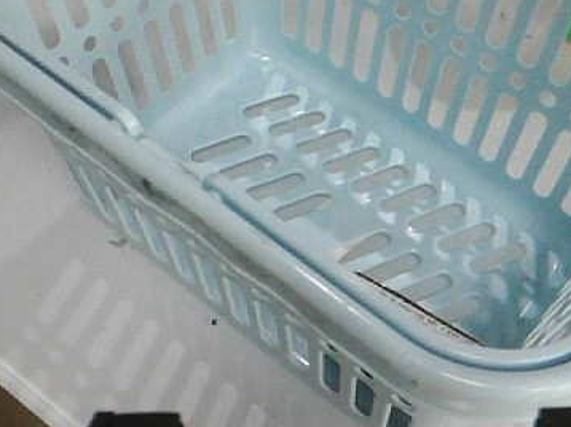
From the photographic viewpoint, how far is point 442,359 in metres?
0.23

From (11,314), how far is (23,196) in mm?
76

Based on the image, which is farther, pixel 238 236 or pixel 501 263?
pixel 501 263

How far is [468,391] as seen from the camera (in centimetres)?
22.3

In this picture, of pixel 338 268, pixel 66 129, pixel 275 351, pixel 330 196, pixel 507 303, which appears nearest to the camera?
pixel 338 268

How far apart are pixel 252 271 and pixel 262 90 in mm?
281

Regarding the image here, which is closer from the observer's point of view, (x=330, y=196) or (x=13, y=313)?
(x=13, y=313)

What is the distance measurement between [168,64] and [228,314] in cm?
15.8

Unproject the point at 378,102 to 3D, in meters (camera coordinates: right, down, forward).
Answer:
(0.059, -0.070, 0.496)

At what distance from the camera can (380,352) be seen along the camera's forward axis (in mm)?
230

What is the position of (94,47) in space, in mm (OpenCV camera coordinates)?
(-98, -86, 422)

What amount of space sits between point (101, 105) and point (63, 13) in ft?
0.44

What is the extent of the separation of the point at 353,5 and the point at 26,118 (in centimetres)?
21.6

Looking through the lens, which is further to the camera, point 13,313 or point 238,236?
point 13,313

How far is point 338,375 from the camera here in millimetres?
369

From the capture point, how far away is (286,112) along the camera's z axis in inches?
20.04

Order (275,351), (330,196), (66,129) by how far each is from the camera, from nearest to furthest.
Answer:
1. (66,129)
2. (275,351)
3. (330,196)

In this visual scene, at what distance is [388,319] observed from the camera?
9.20 inches

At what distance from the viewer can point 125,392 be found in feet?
1.36

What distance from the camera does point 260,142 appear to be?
0.49m

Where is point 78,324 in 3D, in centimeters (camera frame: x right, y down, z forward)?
(-11.2, 6.1, 43.6)

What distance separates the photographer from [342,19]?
474 millimetres

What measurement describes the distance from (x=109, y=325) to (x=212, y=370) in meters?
0.06
